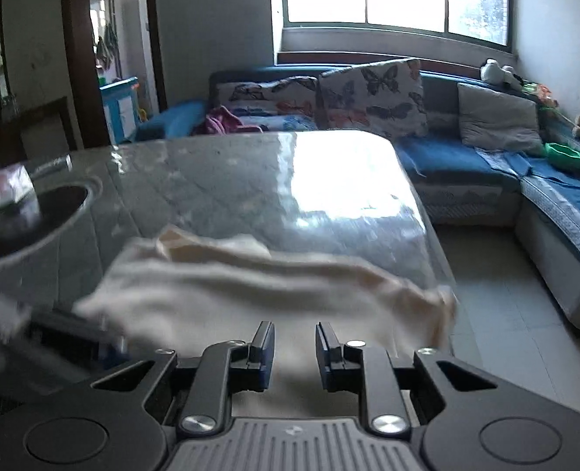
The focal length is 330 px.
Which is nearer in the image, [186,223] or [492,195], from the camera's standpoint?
[186,223]

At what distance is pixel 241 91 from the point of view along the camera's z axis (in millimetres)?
1806

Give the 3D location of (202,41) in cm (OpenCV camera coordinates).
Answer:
(-58.0, -130.2, 183.6)

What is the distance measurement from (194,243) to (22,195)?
0.53 m

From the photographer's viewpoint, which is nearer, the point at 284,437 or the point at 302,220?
the point at 284,437

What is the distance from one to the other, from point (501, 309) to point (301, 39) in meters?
2.38

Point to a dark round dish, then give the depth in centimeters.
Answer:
(36, 219), 43.2 centimeters

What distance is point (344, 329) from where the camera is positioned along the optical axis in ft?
0.67

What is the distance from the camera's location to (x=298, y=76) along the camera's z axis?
1793 mm

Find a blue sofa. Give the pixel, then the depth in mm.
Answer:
(554, 193), 1096 mm

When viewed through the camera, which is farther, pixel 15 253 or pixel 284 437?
pixel 15 253

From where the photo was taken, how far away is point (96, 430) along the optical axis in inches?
1.84

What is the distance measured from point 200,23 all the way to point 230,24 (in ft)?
0.66

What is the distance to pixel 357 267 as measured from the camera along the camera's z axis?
0.818 ft

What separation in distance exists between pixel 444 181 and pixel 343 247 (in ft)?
4.17

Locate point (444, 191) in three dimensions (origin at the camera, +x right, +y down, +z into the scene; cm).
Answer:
(72.0, -21.3, 139.0)

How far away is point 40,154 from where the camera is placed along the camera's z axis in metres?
2.20

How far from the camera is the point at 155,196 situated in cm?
44.1

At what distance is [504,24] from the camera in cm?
203.4
